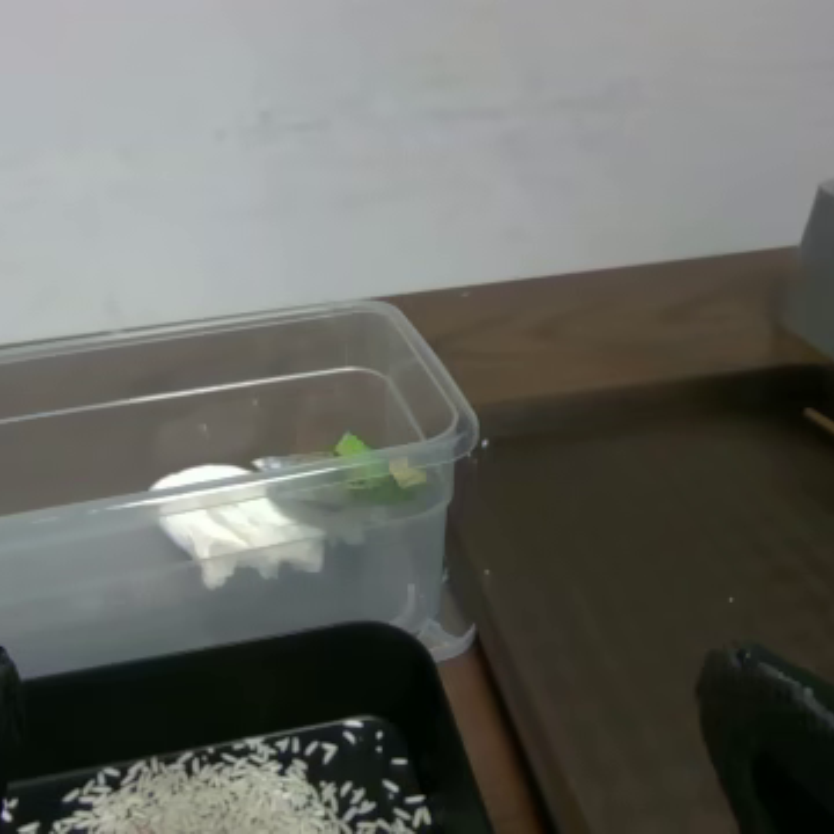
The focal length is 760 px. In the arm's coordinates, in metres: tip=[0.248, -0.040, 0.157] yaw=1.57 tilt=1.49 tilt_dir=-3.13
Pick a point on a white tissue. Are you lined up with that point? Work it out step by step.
White tissue: at (237, 533)
Going straight down, the gripper lands: below the image
Offset right in the image ≈ -0.044 m
Offset up in the image ≈ 0.137 m
Image right, in the arm's axes = (cos(yaw), sin(yaw)) = (cos(1.57), sin(1.57)) = (0.001, 1.000)
Image up, in the arm's axes = (-sin(yaw), cos(yaw)) = (-1.000, 0.001)
Move = offset right × image right + offset up × image up = -0.044 × (0.001, 1.000) + 0.137 × (-1.000, 0.001) = (-0.137, -0.044) m
New position = tip + move = (0.248, -0.040) + (-0.137, -0.044) = (0.111, -0.084) m
Length of the move = √((-0.137)² + (-0.044)²) = 0.144 m
Lined up (within 0.02 m)? 0.144 ≥ 0.02, so no
